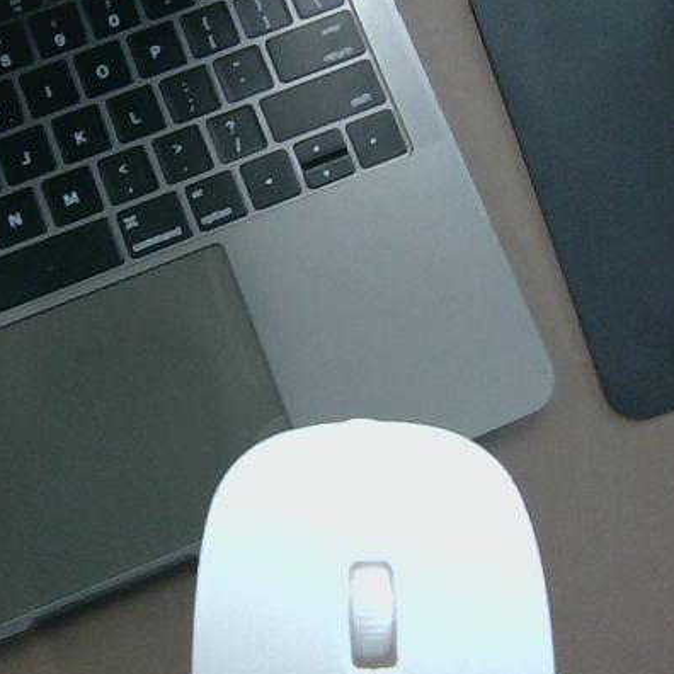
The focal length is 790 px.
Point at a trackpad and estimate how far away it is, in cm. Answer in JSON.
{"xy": [24, 468], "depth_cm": 24.9}
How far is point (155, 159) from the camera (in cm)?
26.5
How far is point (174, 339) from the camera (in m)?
0.26
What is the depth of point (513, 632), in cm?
11.4
